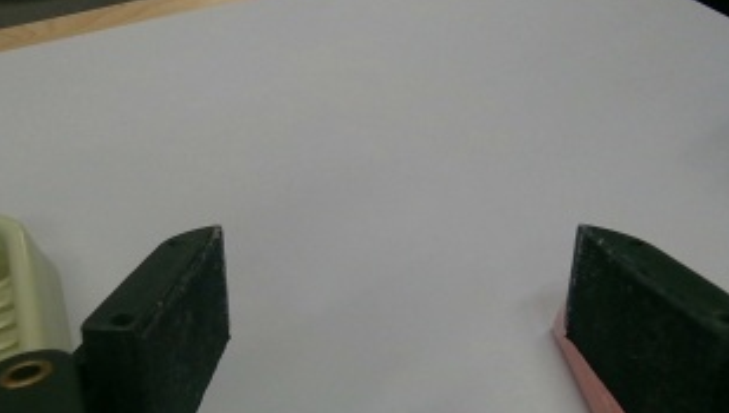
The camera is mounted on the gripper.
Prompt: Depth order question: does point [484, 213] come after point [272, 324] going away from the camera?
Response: yes

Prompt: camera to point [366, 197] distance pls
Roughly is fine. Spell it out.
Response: eleven inches

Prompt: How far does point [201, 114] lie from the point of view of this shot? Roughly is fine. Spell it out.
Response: twelve inches

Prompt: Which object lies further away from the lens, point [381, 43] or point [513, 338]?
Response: point [381, 43]

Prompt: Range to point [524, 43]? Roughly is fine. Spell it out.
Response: fifteen inches

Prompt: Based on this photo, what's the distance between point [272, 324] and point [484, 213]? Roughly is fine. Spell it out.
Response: five inches

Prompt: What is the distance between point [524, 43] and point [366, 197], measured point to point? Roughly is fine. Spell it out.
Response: eight inches

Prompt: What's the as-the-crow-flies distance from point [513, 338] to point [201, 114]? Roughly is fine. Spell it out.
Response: eight inches

